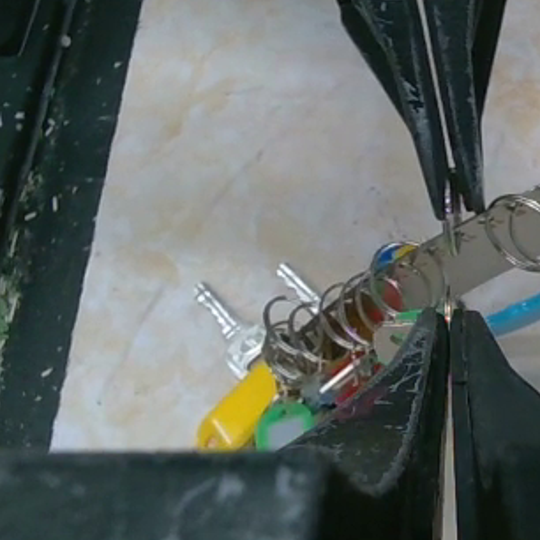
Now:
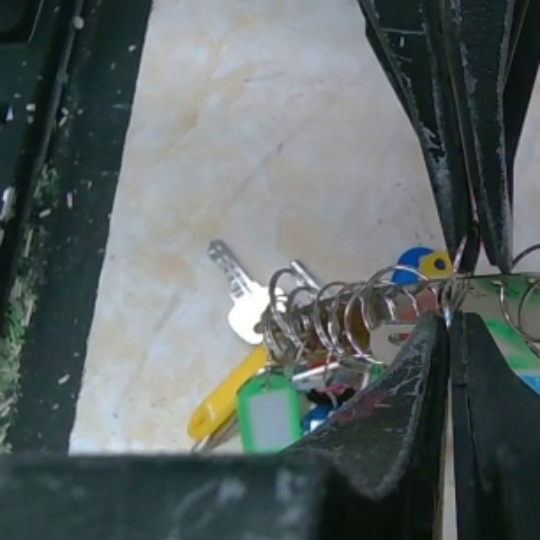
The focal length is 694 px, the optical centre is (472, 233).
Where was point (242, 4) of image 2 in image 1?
[224, 25]
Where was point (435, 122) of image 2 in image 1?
[414, 77]
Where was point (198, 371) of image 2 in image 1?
[180, 360]
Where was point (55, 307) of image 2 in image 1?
[39, 305]
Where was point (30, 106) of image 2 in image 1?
[19, 114]
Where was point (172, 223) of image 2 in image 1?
[155, 223]
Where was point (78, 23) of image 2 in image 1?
[65, 42]
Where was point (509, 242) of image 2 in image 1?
[482, 186]
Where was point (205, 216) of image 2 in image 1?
[188, 216]
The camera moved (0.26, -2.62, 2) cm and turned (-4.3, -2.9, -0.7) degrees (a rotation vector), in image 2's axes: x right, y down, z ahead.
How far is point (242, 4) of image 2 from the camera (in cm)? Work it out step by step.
Same point in image 1: (224, 25)
Lens distortion: small
Corrected for the turn = (224, 25) rotated by (4.3, 2.9, 0.7) degrees = (260, -32)
Disparity in y = -32 − 4 = -36 px
Pixels from centre = -32 − 233 = -265 px
Depth = (focal length × move down − pixels from centre × move ahead) ÷ disparity = (694 × (-2.62) − (-265) × 2) ÷ (-36) = (-1818.28 − (-530)) ÷ (-36) = -1288.28 ÷ (-36) = 35.8 cm
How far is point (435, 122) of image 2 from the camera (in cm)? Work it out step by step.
Same point in image 1: (414, 77)
Lens distortion: small
Corrected for the turn = (414, 77) rotated by (4.3, 2.9, 0.7) degrees = (451, 21)
Disparity in y = 21 − 122 = -101 px
Pixels from centre = 21 − 233 = -212 px
Depth = (focal length × move down − pixels from centre × move ahead) ÷ disparity = (694 × (-2.62) − (-212) × 2) ÷ (-101) = (-1818.28 − (-424)) ÷ (-101) = -1394.28 ÷ (-101) = 13.8 cm
